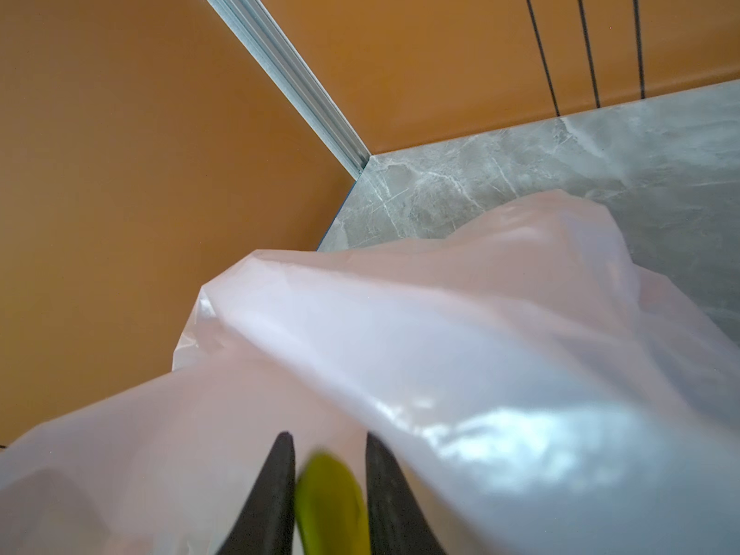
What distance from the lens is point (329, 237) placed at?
1.704ft

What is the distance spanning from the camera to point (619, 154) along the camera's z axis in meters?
0.302

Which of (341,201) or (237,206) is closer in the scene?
(237,206)

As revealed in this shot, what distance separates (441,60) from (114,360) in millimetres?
575

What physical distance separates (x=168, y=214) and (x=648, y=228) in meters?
0.528

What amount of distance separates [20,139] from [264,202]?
301mm

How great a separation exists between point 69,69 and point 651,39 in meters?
0.608

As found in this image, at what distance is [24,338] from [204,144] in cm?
32.8

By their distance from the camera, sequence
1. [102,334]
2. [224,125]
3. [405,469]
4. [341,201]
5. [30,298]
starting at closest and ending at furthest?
[405,469] < [30,298] < [102,334] < [224,125] < [341,201]

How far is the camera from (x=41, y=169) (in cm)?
32.3

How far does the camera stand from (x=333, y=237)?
0.514m

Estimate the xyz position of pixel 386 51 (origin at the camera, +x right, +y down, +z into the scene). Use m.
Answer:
(0.021, -0.284, 0.415)

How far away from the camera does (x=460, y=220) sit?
0.372 metres

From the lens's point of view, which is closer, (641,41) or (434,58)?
(641,41)

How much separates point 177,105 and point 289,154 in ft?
0.599

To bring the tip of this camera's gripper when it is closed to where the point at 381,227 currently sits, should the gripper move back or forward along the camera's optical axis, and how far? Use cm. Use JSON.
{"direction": "forward", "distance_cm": 35.7}

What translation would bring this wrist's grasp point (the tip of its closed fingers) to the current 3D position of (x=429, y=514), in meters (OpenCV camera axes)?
(0.049, 0.093, 0.113)

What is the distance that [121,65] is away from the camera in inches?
14.17

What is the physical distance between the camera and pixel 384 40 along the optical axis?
1.326 ft

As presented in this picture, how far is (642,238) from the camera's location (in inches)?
10.14

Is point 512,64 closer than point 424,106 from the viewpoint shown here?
Yes

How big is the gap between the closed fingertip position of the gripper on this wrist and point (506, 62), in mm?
419

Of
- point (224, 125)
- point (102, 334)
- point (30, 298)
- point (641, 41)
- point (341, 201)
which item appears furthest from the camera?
point (341, 201)

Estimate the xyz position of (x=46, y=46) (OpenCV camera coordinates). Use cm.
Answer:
(-37.3, -25.0, 31.2)

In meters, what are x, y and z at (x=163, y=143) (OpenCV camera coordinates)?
(-0.292, -0.178, 0.404)

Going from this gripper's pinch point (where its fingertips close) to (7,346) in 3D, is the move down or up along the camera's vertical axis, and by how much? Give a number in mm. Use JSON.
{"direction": "down", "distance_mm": 30}

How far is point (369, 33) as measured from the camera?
1.326ft
